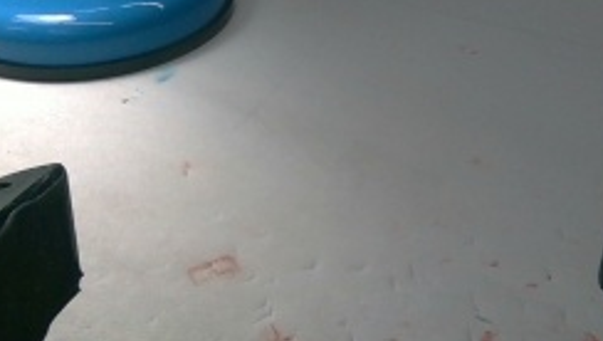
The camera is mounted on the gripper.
### What's the depth of the surface at (206, 30) in this frame in cm?
About 24.9 cm from the camera.

### Please report the distance between the lens and the surface at (43, 211). In cm, please.
Around 7.9 cm.

### I need to know which is nearer the camera, the surface at (468, 23) or the surface at (502, 184).
The surface at (502, 184), by the look of it.

### Tell me if the surface at (92, 16) is farther away than the surface at (428, 189). (Y/N)
Y

### Camera distance of the surface at (151, 166) in cm?
Depth: 18.6 cm.

